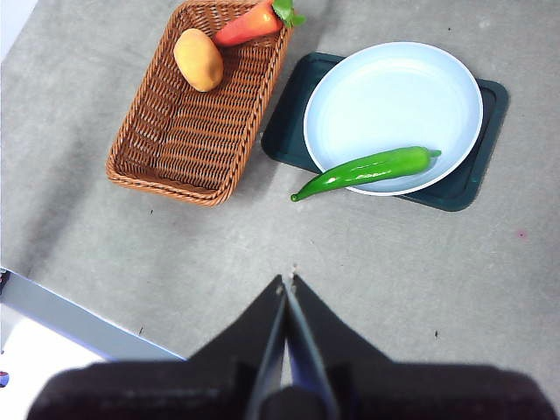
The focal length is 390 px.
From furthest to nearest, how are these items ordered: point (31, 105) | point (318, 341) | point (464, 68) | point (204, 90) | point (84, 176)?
point (31, 105)
point (84, 176)
point (204, 90)
point (464, 68)
point (318, 341)

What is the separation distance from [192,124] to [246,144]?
0.450 feet

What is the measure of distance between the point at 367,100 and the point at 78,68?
20.06 inches

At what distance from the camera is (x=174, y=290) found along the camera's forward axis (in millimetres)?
502

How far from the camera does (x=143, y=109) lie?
523mm

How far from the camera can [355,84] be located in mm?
497

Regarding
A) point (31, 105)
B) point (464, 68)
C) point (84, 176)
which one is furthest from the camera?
point (31, 105)

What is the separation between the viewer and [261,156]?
1.710 ft

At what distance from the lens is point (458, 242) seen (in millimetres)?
418

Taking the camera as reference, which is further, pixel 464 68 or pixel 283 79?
pixel 283 79

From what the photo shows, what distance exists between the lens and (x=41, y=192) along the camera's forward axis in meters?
0.622

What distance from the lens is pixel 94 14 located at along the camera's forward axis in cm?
71.5

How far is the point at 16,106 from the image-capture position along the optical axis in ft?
2.311

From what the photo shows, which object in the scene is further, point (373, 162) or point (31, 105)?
point (31, 105)

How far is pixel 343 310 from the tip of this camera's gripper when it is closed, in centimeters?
31.6

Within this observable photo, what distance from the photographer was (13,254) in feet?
1.970

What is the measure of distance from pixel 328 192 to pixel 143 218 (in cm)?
26.2

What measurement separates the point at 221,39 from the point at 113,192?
268mm

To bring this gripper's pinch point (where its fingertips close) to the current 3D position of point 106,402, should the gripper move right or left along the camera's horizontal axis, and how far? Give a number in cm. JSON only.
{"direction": "left", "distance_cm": 2.4}

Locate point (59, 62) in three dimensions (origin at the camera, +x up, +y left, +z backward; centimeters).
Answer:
(26.0, 40.3, -70.4)

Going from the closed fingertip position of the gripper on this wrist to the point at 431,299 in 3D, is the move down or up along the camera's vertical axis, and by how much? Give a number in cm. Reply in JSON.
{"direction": "down", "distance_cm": 6.8}

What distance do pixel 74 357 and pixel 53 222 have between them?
20.5 centimetres

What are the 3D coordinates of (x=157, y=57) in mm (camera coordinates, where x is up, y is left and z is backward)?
(203, 174, -531)

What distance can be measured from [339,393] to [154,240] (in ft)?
1.657

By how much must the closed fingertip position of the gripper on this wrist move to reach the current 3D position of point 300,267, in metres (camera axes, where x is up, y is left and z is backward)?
(-0.043, -0.016, -0.327)

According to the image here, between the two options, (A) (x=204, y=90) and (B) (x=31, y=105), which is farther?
(B) (x=31, y=105)

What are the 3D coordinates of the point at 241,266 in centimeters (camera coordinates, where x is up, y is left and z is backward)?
(-7.1, 5.5, -48.4)
